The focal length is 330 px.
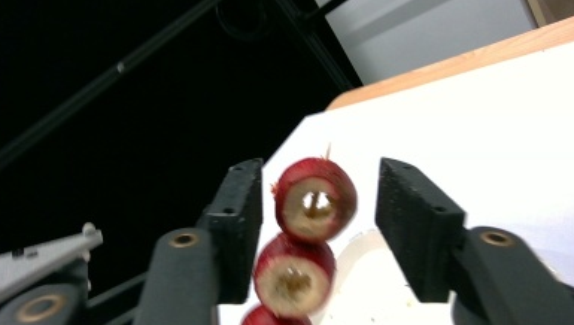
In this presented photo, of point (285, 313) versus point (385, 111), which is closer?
point (285, 313)

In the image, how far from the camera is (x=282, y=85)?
59.02 inches

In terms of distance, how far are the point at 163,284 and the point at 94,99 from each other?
48.95 inches

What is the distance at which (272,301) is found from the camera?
0.388ft

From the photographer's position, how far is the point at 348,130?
481 millimetres

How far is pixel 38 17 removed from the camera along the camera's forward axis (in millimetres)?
1034

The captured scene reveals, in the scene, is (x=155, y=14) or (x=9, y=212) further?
(x=155, y=14)

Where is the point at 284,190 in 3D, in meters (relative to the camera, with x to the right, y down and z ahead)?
(-0.001, 0.010, 0.115)

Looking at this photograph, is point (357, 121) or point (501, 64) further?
point (357, 121)

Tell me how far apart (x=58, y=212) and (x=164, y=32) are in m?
0.732

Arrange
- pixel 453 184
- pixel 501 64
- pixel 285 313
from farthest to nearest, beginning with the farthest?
pixel 501 64, pixel 453 184, pixel 285 313

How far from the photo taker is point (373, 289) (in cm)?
23.0

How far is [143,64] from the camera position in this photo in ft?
3.908

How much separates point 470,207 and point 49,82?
1.239 metres

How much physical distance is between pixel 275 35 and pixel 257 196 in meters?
1.520

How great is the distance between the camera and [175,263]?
63 millimetres

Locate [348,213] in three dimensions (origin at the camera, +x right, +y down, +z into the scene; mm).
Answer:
(22, 19, 117)

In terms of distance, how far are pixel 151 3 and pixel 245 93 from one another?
47.9cm

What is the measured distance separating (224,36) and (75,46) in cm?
54.3

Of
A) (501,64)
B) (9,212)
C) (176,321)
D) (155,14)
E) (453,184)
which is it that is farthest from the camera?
(155,14)

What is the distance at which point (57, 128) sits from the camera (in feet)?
3.451

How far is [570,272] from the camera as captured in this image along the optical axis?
0.528 feet

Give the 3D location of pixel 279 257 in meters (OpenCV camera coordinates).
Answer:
(-0.003, 0.034, 0.116)
